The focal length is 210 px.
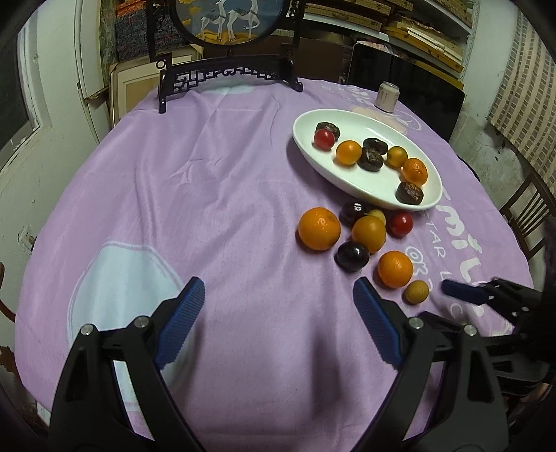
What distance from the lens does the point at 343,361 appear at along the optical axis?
0.137 m

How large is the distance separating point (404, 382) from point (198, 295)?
0.103m

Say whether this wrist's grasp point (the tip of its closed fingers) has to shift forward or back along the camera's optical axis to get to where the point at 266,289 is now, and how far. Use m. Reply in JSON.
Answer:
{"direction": "forward", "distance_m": 0.042}

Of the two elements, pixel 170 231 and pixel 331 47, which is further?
pixel 331 47

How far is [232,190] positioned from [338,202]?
0.413 feet

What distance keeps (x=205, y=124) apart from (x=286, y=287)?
0.304 meters

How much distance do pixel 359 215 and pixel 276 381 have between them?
17.6 cm

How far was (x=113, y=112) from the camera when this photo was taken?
0.938 metres

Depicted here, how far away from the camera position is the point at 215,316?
15.2cm

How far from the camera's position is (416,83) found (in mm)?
1141

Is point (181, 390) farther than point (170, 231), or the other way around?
point (170, 231)

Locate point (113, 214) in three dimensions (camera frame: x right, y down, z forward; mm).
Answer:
(-195, -8, 199)

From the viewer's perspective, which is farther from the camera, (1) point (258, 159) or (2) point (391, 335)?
(1) point (258, 159)

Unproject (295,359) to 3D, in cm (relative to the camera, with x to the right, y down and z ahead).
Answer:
(1.3, 10.4, 13.7)

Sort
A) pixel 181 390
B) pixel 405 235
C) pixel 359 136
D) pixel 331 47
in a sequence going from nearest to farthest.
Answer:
pixel 181 390, pixel 405 235, pixel 359 136, pixel 331 47

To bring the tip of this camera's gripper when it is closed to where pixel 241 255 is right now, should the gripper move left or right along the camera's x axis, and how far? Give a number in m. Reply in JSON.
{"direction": "left", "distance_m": 0.033}

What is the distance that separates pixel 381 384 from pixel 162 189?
0.996ft

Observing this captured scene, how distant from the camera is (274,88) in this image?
0.513 m

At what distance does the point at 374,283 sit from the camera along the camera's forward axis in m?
0.186

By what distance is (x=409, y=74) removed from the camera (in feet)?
3.874

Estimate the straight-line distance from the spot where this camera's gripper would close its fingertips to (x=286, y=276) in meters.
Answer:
0.053

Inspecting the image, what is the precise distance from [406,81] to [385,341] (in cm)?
194.3

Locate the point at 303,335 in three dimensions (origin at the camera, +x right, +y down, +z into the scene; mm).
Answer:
(20, 90, 151)

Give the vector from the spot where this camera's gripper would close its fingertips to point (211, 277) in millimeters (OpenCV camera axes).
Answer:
(-56, 13, 41)

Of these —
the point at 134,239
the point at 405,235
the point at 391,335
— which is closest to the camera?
the point at 391,335

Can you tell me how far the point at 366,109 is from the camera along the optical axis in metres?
0.492

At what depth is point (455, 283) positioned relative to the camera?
0.505 feet
